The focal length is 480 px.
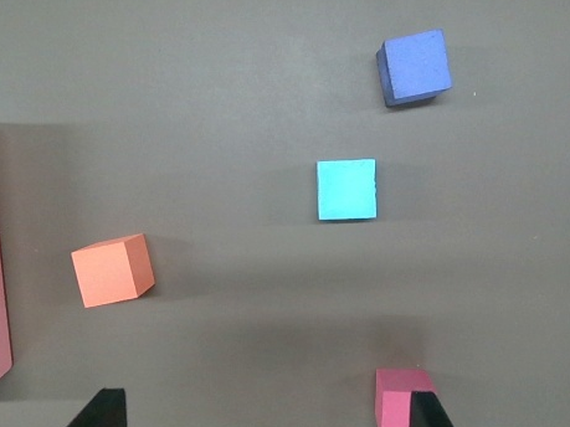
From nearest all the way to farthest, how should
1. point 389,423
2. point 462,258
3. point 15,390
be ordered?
point 389,423 → point 462,258 → point 15,390

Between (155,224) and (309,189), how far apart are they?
0.608 ft

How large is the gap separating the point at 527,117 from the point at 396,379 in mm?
333

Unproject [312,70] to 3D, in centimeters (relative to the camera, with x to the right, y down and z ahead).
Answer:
(3.1, -16.1, 54.2)

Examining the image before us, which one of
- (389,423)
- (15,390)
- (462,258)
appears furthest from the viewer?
(15,390)

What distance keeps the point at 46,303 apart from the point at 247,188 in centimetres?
28.4

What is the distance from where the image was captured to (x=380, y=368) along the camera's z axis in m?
0.572

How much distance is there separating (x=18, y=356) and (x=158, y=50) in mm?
409

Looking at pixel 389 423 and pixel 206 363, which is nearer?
pixel 389 423

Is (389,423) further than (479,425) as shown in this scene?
No

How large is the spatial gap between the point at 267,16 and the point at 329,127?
0.141 meters

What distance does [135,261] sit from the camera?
53.5cm

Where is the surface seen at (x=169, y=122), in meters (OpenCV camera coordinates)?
(-0.132, -0.104, 0.557)

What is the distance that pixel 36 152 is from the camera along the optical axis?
570mm

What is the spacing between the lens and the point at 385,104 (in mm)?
541

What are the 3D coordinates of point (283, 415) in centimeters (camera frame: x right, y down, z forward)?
(-0.1, 24.7, 58.5)

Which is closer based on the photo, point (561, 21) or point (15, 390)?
point (561, 21)

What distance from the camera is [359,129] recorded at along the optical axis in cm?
54.6

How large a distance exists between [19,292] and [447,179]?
527 mm

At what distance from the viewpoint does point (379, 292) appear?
0.563 meters

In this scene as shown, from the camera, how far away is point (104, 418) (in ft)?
0.441

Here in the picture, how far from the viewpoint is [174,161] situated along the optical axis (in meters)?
0.561

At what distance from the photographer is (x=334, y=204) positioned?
19.55 inches
